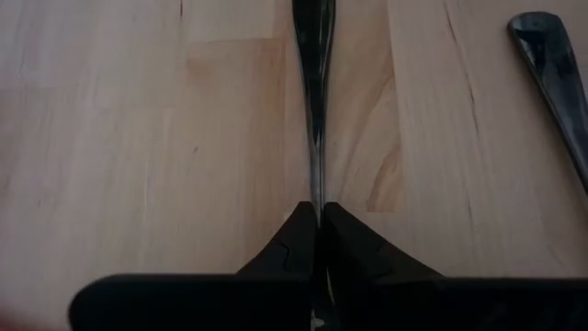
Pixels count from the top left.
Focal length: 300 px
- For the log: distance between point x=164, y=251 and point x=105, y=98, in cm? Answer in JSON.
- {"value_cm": 6.7}
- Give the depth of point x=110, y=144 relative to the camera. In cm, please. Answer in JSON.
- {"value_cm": 11.5}
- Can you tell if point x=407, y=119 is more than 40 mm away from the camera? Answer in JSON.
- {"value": true}
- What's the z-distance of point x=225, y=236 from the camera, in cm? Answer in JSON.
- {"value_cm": 10.4}
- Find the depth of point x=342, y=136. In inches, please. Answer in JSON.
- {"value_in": 4.3}
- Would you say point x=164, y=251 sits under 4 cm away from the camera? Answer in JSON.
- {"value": false}
